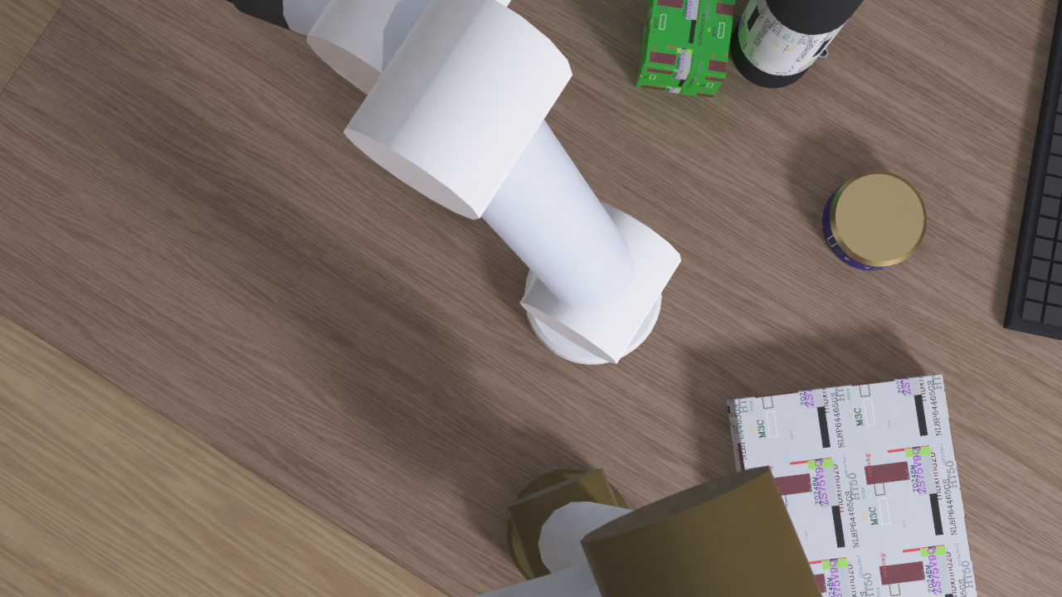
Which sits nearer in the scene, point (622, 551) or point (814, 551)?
point (622, 551)

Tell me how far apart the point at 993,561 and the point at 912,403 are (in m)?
0.162

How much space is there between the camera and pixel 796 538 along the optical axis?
479mm

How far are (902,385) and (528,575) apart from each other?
0.355 metres

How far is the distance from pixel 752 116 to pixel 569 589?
0.695 m

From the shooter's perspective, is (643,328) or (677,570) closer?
(677,570)

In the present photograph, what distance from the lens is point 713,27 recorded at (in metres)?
1.060

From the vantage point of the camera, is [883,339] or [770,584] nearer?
[770,584]

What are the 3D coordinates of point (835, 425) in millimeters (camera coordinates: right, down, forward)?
(259, 108, 1055)

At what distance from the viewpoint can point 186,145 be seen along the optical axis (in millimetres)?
1111

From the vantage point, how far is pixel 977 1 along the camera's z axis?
3.733 ft

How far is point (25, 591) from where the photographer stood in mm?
1734

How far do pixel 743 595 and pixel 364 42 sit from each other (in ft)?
1.302

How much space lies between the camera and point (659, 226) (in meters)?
1.110

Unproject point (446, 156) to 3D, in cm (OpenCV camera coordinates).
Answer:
(-4.4, -7.5, 65.2)

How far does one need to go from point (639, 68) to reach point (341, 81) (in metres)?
0.268

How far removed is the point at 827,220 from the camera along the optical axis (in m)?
1.088

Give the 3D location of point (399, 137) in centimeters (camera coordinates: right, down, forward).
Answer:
(-6.9, -8.4, 64.9)

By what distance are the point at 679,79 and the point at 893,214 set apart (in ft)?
0.720

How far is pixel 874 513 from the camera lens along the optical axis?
1047 millimetres

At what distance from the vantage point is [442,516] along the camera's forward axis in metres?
1.078
